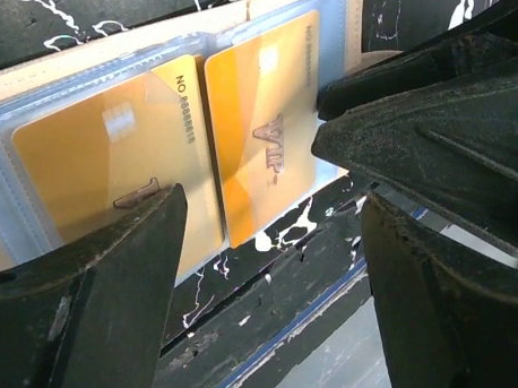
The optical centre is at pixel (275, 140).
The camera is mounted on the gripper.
### Find the displacement vector from the gripper fingertips to the orange credit card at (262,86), in meters, with components along the camera axes, x right, y up, z backward.
(-0.003, 0.038, -0.006)

